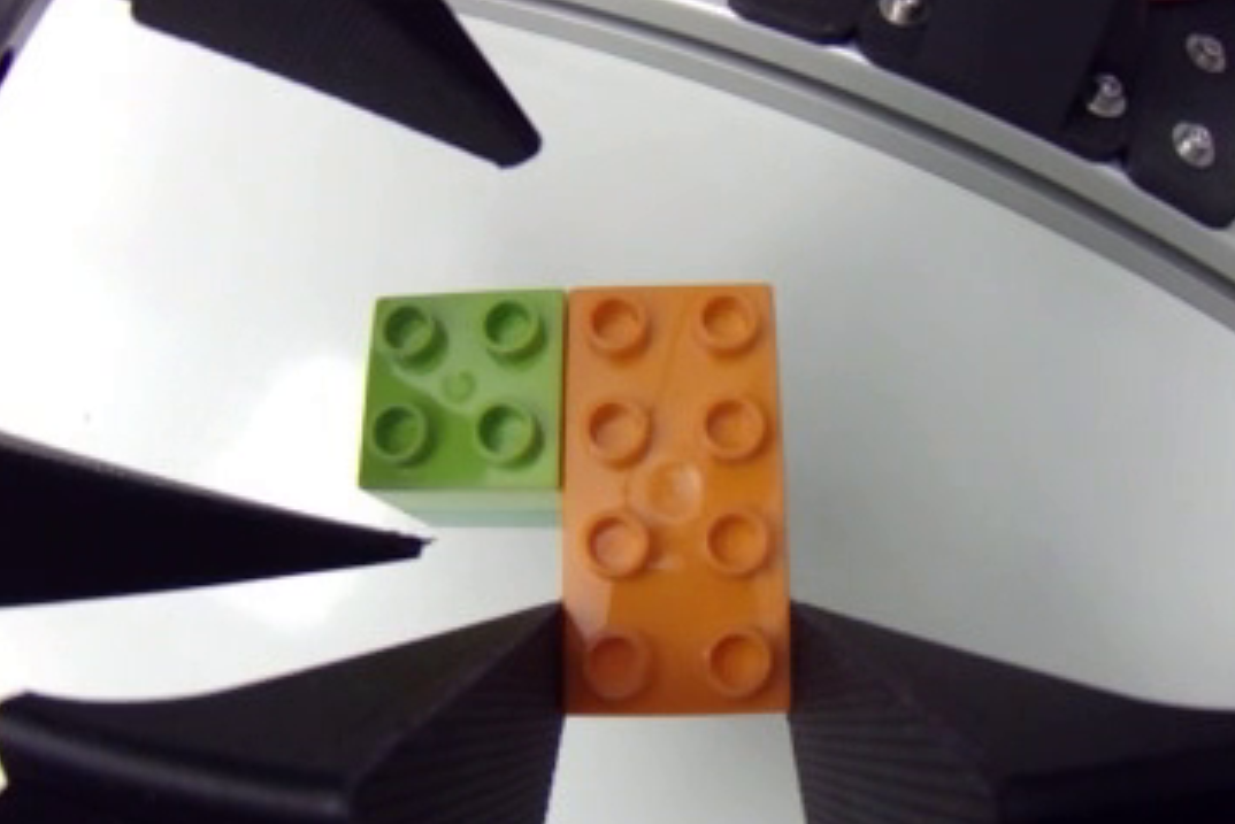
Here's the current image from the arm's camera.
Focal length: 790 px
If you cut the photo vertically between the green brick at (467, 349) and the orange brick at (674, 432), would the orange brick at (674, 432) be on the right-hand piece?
yes
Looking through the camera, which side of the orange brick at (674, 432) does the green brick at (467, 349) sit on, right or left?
left
